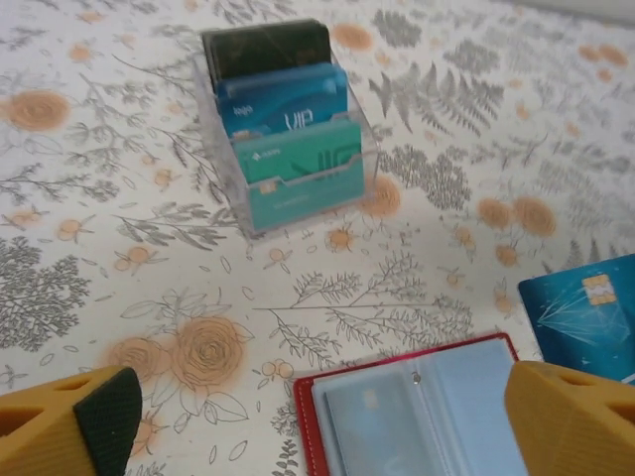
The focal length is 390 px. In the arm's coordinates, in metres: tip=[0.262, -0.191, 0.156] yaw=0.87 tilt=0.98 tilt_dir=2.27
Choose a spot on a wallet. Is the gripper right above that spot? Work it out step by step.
Wallet: at (422, 412)
Going straight down, the gripper lands at: (261, 427)
Error right in the image ≈ 0.095 m
Error up in the image ≈ 0.008 m
Image right, in the arm's axes = (cos(yaw), sin(yaw)) = (cos(0.87), sin(0.87)) = (0.645, 0.764)
Image up, in the arm's axes = (-sin(yaw), cos(yaw)) = (-0.764, 0.645)
Move = error right × image right + error up × image up = 0.095 × (0.645, 0.764) + 0.008 × (-0.764, 0.645) = (0.055, 0.078) m
Target = tip + move = (0.262, -0.191) + (0.055, 0.078) = (0.317, -0.113) m
Distance to move = √(0.055² + 0.078²) = 0.095 m
Lined up (within 0.02 m)? 0.095 ≥ 0.02, so no
